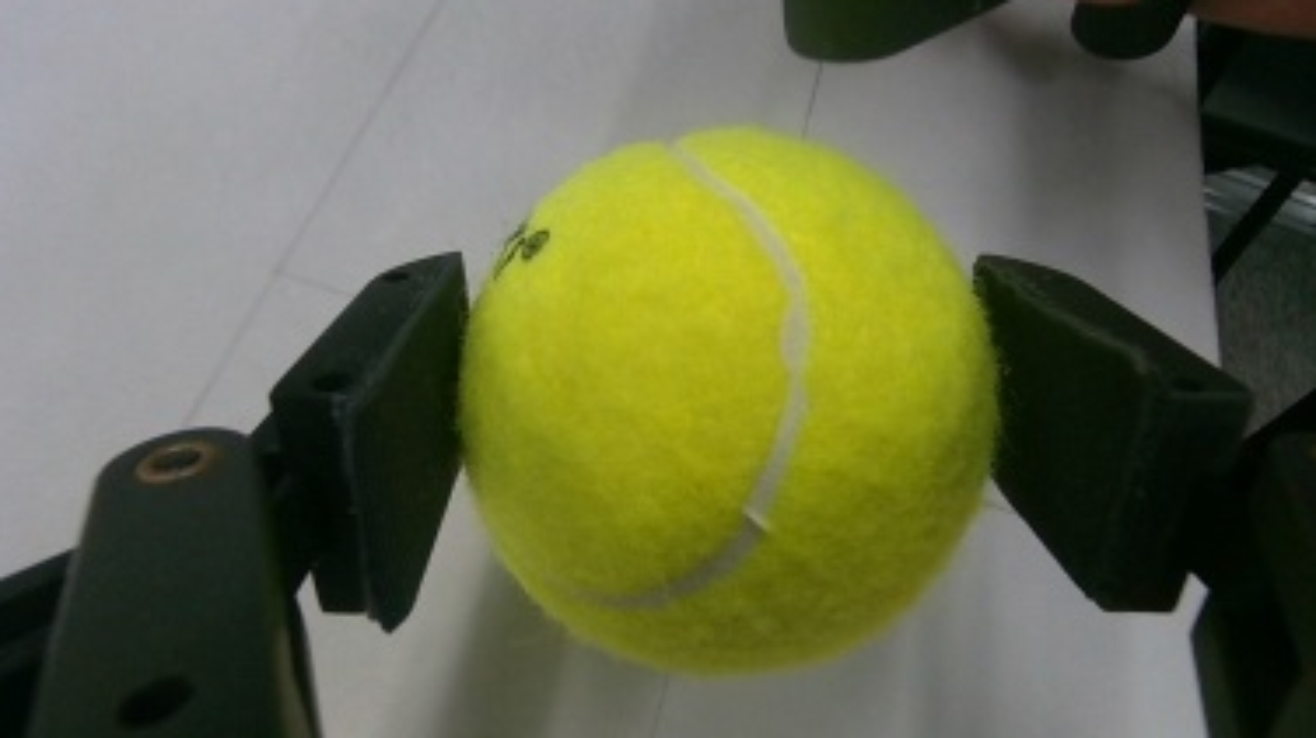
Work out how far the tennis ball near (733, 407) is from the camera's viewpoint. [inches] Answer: 3.1 in
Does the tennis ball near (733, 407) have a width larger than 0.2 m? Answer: no
